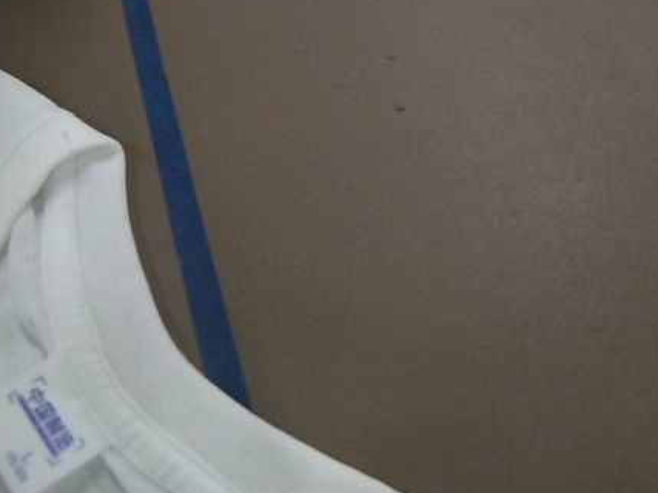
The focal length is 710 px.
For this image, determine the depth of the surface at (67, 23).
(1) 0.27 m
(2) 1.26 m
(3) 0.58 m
(1)
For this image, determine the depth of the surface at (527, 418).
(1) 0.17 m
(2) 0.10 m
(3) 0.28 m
(1)
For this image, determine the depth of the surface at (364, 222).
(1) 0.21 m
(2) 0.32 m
(1)
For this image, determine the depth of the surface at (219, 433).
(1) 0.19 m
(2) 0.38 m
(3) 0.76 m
(1)
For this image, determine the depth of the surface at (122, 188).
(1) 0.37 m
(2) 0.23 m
(2)
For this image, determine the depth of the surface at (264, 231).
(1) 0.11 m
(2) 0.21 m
(2)
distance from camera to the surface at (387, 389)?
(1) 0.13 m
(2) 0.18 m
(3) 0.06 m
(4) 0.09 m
(2)
